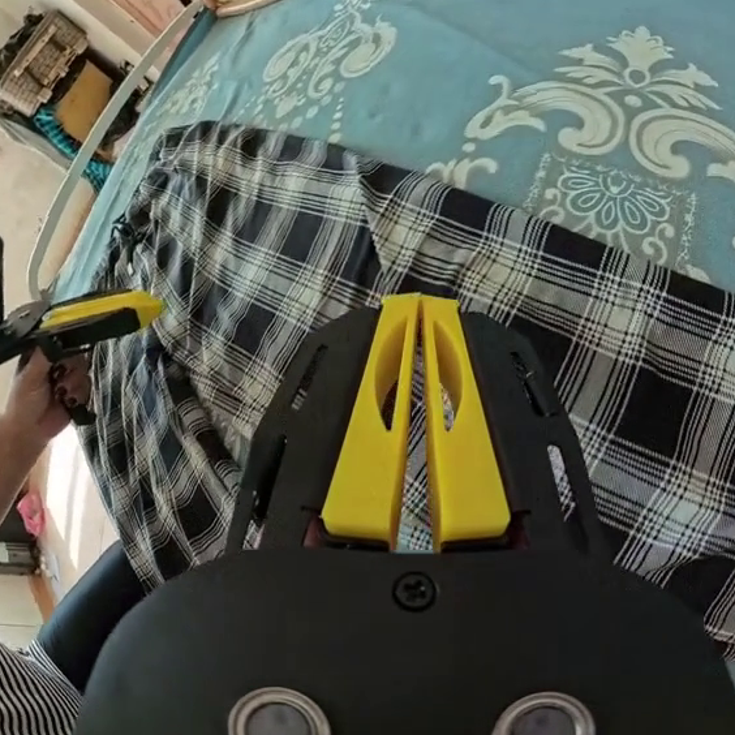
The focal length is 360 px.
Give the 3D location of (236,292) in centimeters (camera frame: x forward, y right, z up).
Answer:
(28.6, -10.8, 5.8)

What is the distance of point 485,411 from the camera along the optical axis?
0.079m

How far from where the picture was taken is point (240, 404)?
0.261 m

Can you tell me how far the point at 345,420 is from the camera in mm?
80

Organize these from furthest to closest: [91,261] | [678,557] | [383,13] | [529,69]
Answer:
1. [91,261]
2. [383,13]
3. [529,69]
4. [678,557]

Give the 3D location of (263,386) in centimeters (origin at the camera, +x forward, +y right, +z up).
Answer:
(25.4, -7.3, -1.4)

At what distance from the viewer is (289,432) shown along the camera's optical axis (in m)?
0.079

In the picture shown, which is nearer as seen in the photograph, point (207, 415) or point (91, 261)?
point (207, 415)

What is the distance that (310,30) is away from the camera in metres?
0.331

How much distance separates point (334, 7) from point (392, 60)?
212 mm

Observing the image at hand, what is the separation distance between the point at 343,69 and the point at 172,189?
247 millimetres

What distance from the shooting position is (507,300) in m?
0.171

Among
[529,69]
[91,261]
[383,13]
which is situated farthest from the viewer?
[91,261]

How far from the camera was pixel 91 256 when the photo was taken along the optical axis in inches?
20.54

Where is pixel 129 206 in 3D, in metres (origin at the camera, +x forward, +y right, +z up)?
(0.419, -0.339, 0.206)

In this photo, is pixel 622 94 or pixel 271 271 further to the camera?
pixel 271 271

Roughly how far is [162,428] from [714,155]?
45.3 centimetres

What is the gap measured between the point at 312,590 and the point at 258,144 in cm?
36.9

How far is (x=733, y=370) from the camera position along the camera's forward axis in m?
0.112

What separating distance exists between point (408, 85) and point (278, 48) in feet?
0.911

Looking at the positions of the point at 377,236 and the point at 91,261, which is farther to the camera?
the point at 91,261

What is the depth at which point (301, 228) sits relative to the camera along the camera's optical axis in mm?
257

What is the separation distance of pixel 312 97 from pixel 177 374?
29.1 cm
